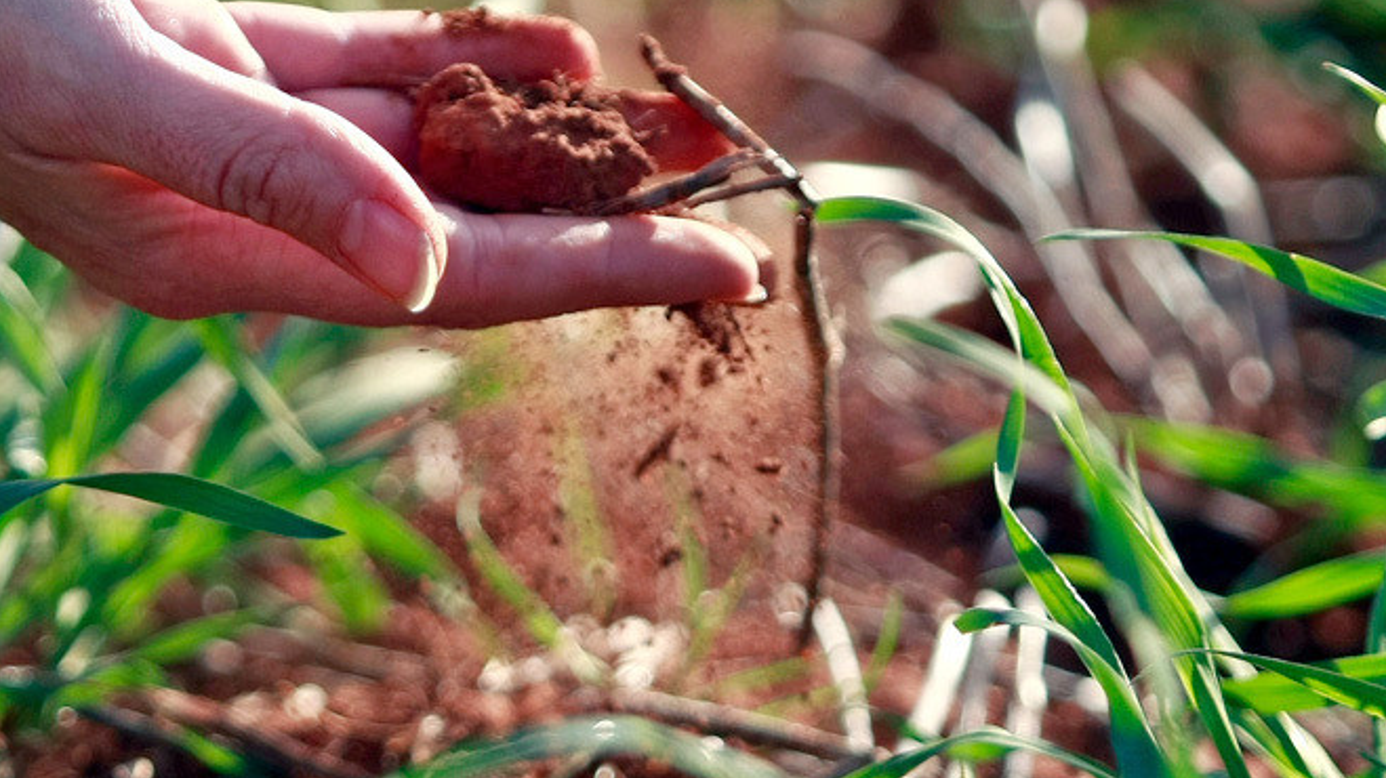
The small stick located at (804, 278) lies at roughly 437 millimeters from the camera.
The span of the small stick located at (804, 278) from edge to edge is 4 millimeters.
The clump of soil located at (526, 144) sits 424 millimeters from the camera.
